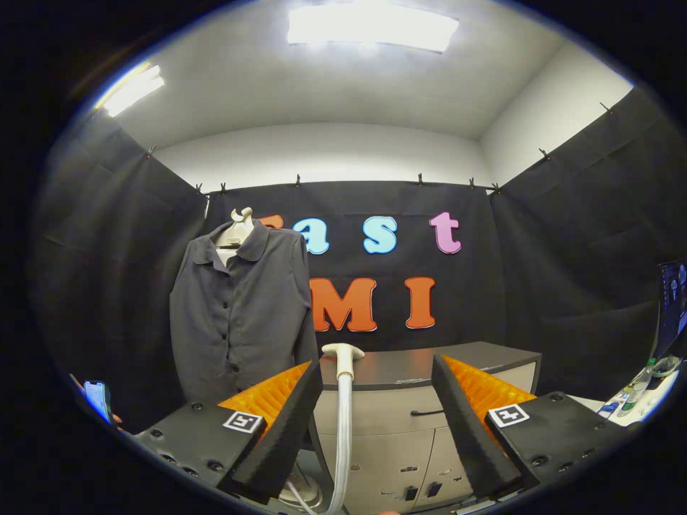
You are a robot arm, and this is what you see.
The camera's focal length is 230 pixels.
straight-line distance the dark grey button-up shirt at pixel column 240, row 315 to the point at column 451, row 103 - 3.03 metres
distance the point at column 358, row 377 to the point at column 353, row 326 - 0.80 metres
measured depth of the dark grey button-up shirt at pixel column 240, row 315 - 0.60 metres
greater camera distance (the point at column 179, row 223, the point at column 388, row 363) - the point at column 179, row 223
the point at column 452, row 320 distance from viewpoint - 1.22 metres
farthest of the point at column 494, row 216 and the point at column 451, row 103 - the point at column 451, row 103
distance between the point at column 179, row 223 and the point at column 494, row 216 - 2.16 metres
